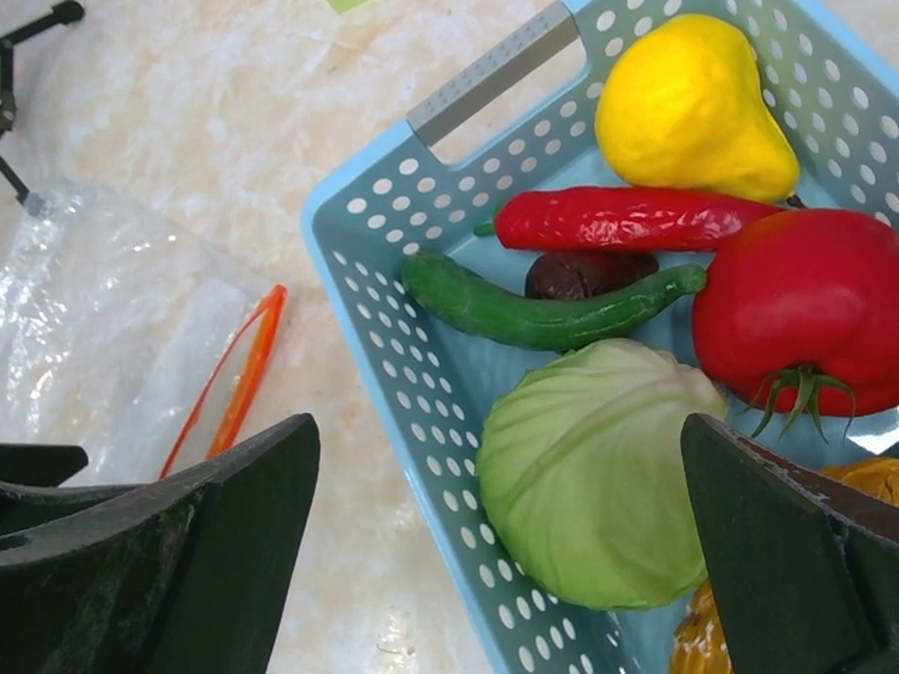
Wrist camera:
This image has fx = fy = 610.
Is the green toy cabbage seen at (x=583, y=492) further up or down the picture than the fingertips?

The green toy cabbage seen at (x=583, y=492) is further down in the picture.

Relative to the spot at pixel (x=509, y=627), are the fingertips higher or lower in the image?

The fingertips are higher in the image.

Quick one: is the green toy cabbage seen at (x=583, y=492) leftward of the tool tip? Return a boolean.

false

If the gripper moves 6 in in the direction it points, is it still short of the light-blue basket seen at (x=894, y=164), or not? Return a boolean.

false

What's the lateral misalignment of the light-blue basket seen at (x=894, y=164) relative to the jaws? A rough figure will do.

Estimate: 14 cm to the right.

